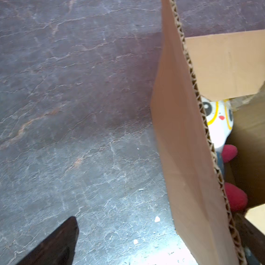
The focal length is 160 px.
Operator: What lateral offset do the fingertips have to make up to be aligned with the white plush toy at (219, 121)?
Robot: 94 mm right
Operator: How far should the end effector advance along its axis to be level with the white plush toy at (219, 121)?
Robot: Approx. 147 mm
